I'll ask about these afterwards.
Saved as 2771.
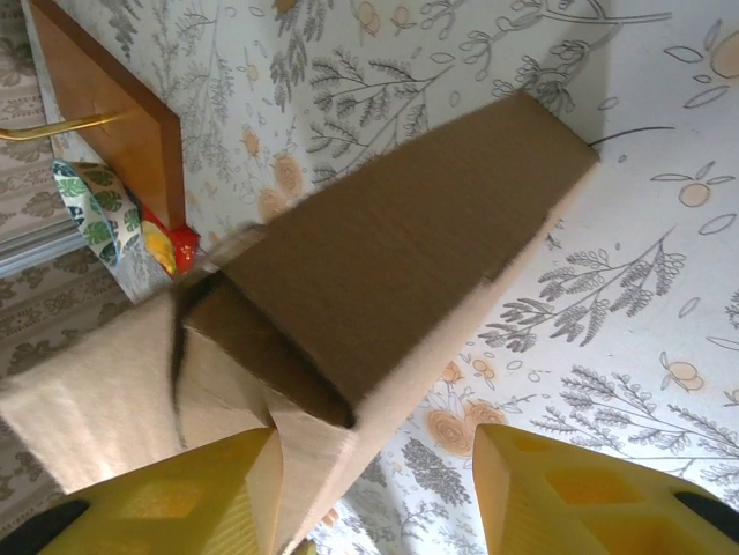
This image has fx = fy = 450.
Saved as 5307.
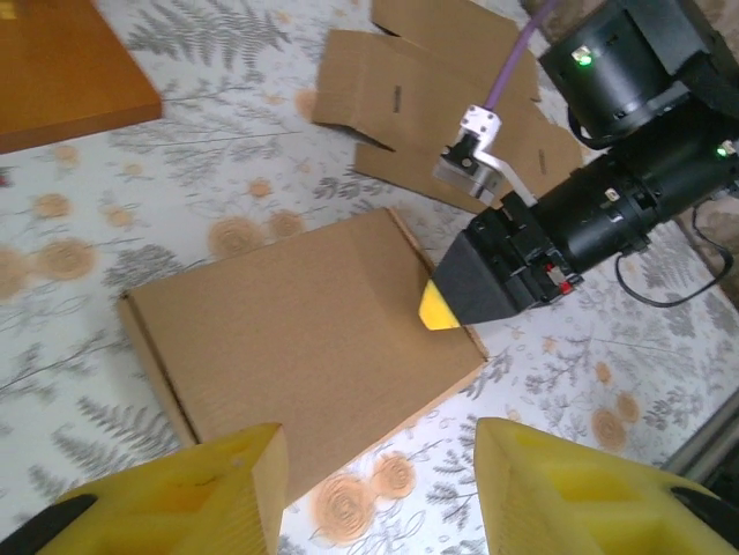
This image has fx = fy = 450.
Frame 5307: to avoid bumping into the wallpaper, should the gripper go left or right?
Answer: right
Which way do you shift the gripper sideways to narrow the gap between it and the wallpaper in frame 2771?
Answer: right
